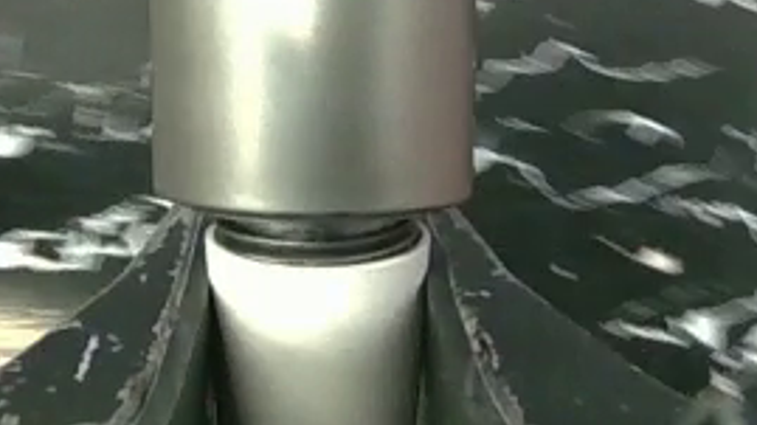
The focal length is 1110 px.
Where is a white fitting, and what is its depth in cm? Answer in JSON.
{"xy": [316, 336], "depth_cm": 10.2}
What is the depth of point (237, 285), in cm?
10.5
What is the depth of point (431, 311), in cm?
10.5
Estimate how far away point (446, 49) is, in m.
0.103
